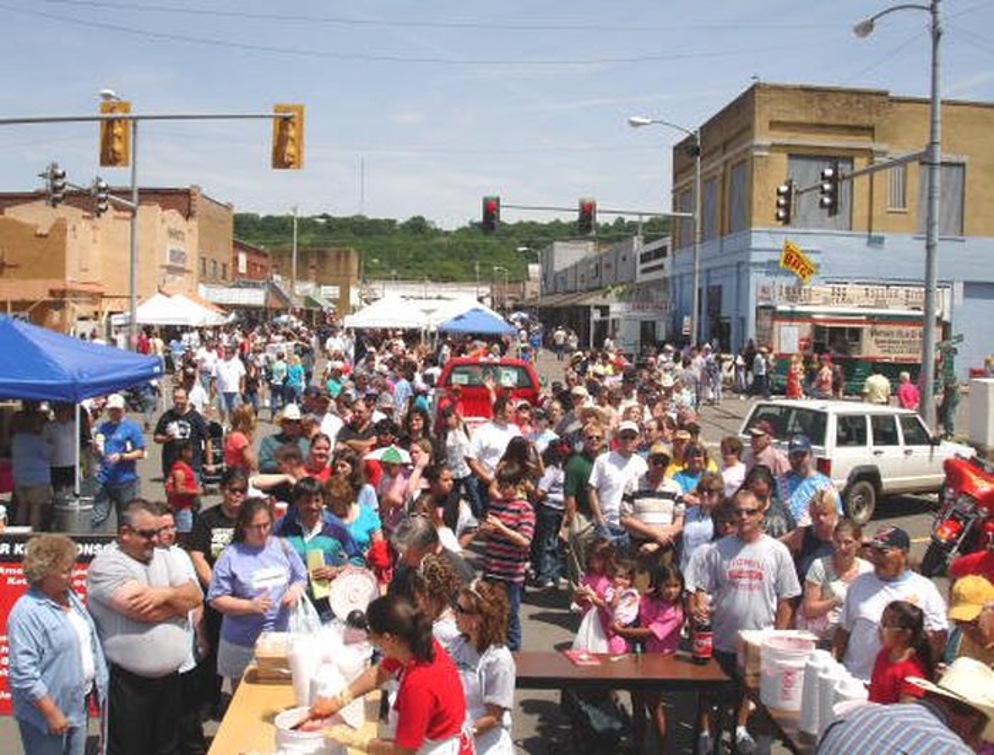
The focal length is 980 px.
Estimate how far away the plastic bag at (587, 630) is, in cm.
635.7
